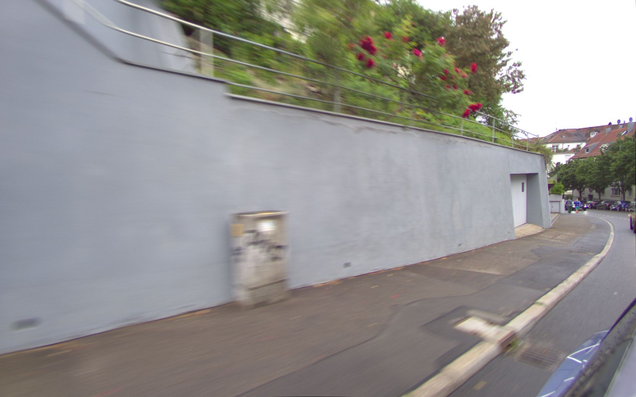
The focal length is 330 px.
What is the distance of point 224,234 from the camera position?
4060 millimetres

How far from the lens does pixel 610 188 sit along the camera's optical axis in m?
65.4

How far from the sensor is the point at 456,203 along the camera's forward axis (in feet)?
26.5

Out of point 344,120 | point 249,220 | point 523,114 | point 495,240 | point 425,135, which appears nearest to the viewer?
point 249,220

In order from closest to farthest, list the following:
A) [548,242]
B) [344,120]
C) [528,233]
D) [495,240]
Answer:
[344,120]
[495,240]
[548,242]
[528,233]

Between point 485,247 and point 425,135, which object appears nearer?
point 425,135

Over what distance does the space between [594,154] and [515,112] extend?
68.5m

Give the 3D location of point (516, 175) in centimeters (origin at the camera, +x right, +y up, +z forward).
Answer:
(835, 75, 1355)

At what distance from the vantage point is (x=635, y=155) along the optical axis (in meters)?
43.5

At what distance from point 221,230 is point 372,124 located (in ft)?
11.5

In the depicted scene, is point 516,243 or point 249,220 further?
point 516,243

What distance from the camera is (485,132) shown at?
10.7 meters

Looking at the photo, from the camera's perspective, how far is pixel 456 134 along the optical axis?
8314 mm

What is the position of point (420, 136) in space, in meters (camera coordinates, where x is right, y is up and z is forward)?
(2.33, 1.22, 7.17)

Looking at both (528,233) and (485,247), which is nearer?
(485,247)

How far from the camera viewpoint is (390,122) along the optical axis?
6.51 metres

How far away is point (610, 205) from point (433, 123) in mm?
62812

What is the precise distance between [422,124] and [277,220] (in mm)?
5508

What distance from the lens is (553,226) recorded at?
15.3 meters

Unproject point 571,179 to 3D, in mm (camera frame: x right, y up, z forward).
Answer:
(52798, 2999, 67266)

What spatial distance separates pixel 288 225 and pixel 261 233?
2.71 ft

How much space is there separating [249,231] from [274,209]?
0.70 metres

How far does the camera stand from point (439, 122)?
9.23 m
